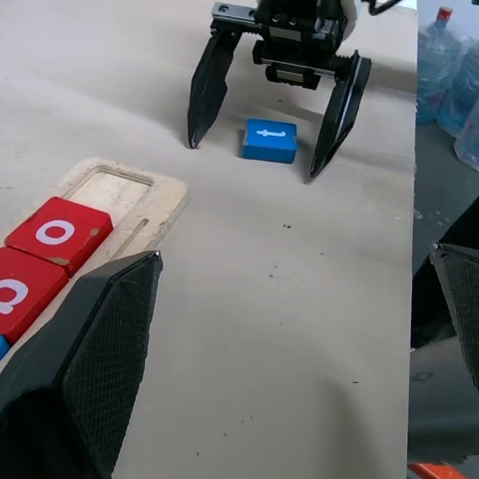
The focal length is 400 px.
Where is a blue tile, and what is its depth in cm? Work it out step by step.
Pixel: (270, 140)
Opposite edges: (244, 137), (297, 144)
Apparent size = sqrt((297 - 244)^2 + (144 - 137)^2) = 53 px
Actual size ≈ 3.0 cm
Depth = focal length * actual size / apparent size = 400 * 3.0 / 53 = 22.6 cm
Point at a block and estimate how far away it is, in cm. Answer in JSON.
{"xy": [65, 232], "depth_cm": 16.4}
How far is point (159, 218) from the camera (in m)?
0.183
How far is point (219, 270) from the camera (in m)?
0.168
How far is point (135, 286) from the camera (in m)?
0.084
